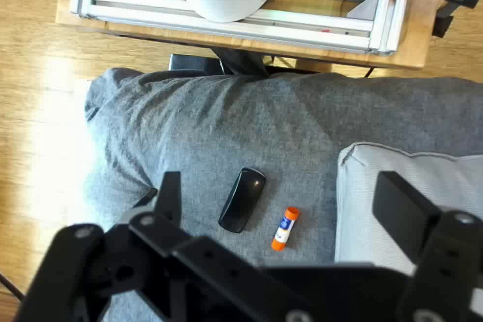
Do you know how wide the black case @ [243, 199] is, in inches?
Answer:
2.6 in
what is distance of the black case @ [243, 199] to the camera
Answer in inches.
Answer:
31.6 in
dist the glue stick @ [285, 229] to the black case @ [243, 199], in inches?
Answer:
4.3 in
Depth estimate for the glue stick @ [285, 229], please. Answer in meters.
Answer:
0.780 m
